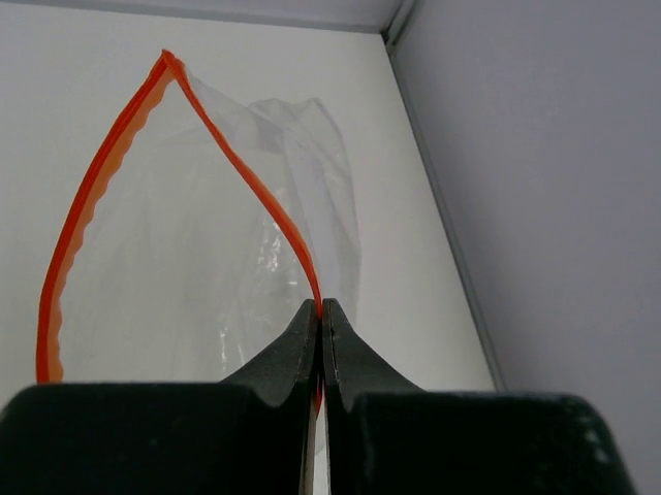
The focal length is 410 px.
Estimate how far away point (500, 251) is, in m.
0.498
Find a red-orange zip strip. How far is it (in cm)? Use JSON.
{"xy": [168, 69], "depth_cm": 48.8}
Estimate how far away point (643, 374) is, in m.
0.356
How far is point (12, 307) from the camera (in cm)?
36.0
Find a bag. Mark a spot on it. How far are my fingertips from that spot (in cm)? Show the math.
Where the fingertips would meet: pixel (320, 305), depth ≈ 14.9 cm
Bag: pixel (187, 262), depth ≈ 42.0 cm
Ahead = object depth − fingertip depth = 42.0 − 14.9 = 27.1 cm
Right of the fingertips ≈ -14.5 cm
Down from the fingertips ≈ -0.8 cm
Distance = √(ahead² + right² + down²) = √(27.1² + (-14.5)² + (-0.8)²) = 30.7 cm
